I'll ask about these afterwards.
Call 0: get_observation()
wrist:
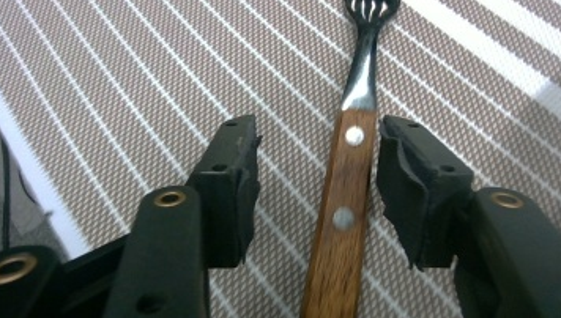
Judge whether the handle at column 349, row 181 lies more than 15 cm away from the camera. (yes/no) no
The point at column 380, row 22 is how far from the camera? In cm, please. 13.6 cm from the camera.
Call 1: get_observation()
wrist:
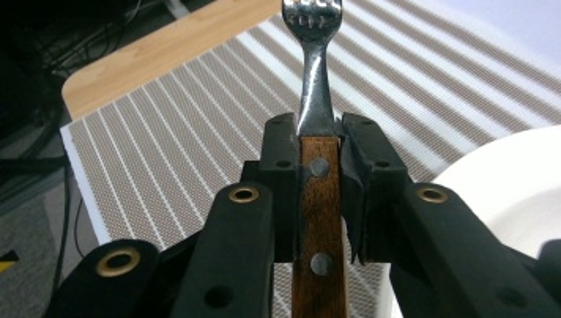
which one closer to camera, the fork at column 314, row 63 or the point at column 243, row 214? The point at column 243, row 214 is the nearer one.
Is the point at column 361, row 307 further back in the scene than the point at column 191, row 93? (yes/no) no
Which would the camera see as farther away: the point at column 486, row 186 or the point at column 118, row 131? The point at column 118, row 131 is the farther one.
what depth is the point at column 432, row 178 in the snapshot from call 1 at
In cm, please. The point at column 432, row 178 in the snapshot from call 1 sits about 19.0 cm away.
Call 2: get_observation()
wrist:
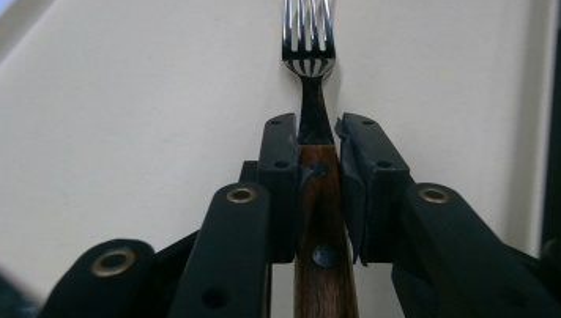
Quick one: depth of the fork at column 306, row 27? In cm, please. About 15.9 cm.
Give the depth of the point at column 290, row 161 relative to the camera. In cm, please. About 8.7 cm.
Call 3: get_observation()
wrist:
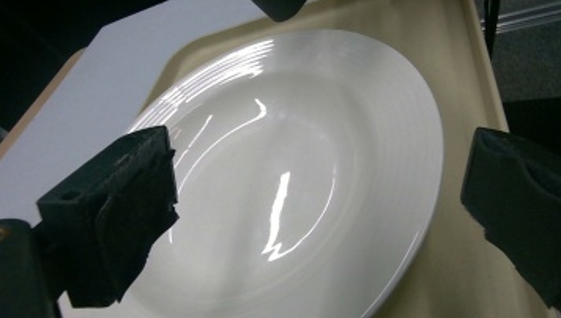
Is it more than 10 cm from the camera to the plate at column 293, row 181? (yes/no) yes
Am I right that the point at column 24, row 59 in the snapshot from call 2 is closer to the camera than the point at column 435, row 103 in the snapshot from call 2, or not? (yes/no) no
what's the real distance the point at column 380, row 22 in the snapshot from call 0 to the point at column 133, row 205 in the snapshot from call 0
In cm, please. Around 11.6 cm.
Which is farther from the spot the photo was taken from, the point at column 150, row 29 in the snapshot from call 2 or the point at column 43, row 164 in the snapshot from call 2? The point at column 150, row 29 in the snapshot from call 2 is further away.
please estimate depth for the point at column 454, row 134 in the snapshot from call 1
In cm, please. Its depth is about 20.4 cm.
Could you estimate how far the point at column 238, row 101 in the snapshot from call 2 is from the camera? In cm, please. Estimated at 15.4 cm.
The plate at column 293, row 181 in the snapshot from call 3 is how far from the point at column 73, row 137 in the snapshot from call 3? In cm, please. 28.2 cm or so.
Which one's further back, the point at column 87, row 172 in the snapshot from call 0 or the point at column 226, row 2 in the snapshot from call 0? My answer is the point at column 226, row 2 in the snapshot from call 0.
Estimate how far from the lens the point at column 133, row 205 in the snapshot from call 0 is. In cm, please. About 11.7 cm.
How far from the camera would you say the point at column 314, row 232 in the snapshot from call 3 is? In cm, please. That's 17.1 cm.
